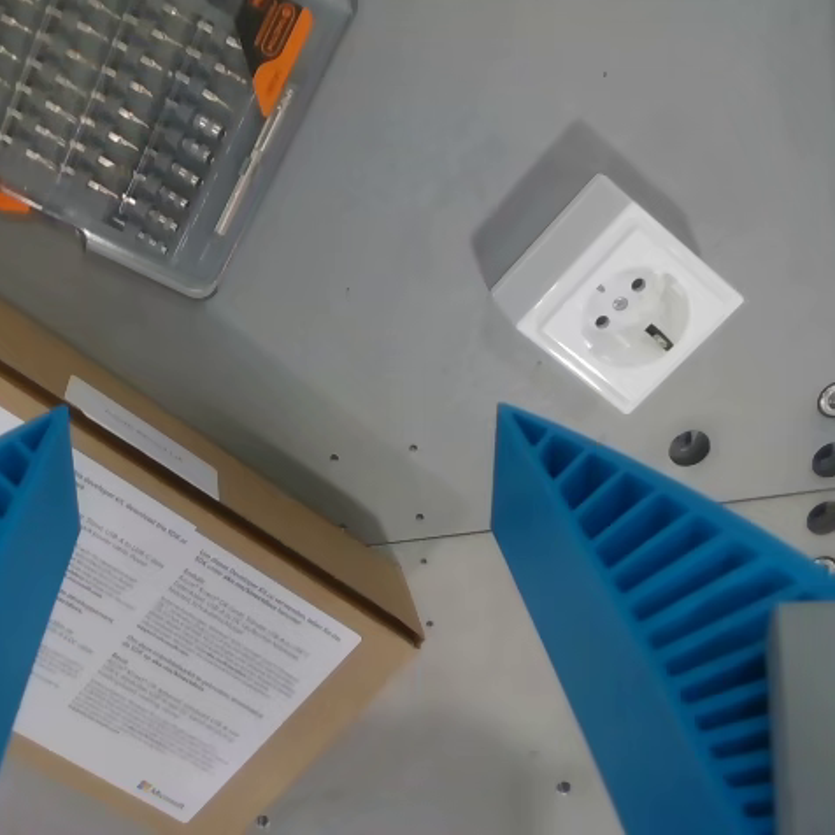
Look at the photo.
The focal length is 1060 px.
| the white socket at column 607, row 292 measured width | 0.074 meters |
